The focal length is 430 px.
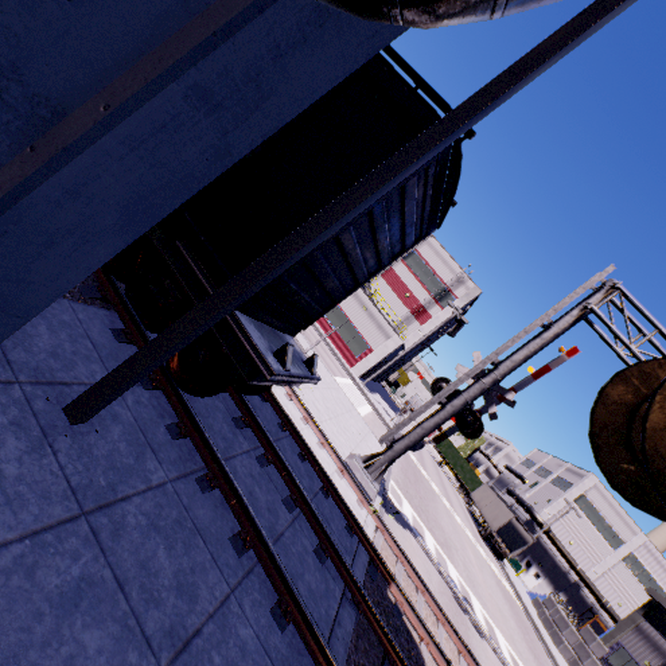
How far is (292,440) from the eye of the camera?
935cm

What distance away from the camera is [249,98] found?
2.80 meters

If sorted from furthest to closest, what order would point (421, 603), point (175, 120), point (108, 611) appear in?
point (421, 603)
point (108, 611)
point (175, 120)

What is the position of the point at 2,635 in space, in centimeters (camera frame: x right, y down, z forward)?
(-181, 164, 247)

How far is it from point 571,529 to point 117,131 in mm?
65467

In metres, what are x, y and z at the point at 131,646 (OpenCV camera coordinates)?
(-1.39, 2.14, 3.10)

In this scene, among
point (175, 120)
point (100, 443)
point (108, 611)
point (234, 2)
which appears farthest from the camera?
point (100, 443)

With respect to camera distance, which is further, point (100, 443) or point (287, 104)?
point (100, 443)

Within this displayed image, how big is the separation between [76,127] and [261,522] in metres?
5.07

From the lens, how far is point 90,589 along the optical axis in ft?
10.2

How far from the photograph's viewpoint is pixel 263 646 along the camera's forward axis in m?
4.31

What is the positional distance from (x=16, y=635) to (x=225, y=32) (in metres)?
3.58

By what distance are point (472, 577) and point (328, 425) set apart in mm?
13238

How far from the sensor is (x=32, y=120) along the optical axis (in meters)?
2.30

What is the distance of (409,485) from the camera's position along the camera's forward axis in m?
23.1

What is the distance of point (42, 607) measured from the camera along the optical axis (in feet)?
9.00

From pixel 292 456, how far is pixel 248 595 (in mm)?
4067

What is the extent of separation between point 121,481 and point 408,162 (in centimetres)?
387

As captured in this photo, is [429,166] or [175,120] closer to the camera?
[175,120]

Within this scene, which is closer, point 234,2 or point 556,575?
point 234,2

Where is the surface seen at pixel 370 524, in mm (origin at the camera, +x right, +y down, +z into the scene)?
(885, 4432, 10353)

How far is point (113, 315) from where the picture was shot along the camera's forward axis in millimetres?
5928

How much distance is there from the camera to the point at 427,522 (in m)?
19.9
